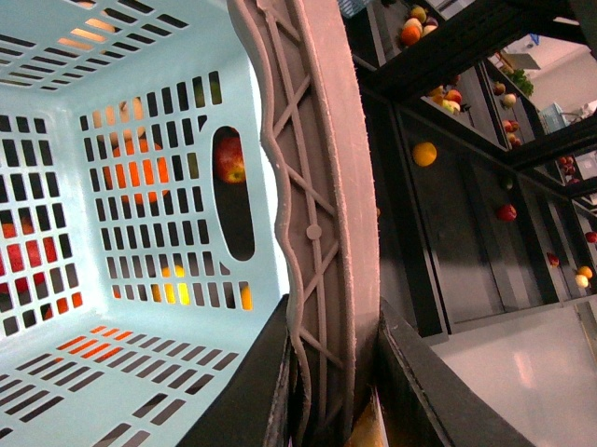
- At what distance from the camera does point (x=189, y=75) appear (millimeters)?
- The estimated depth of point (x=189, y=75) from the camera is 279 mm.
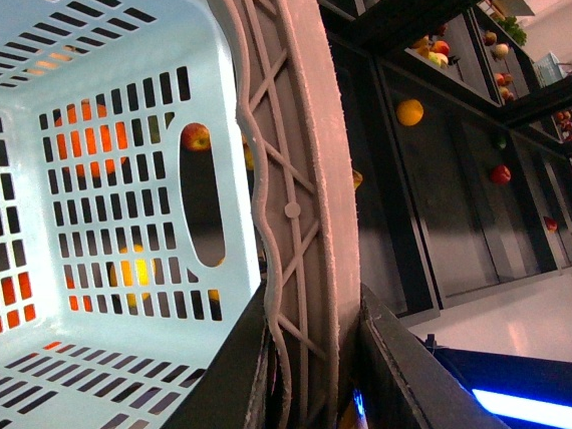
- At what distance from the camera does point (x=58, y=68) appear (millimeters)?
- The estimated depth of point (x=58, y=68) from the camera is 291 mm.
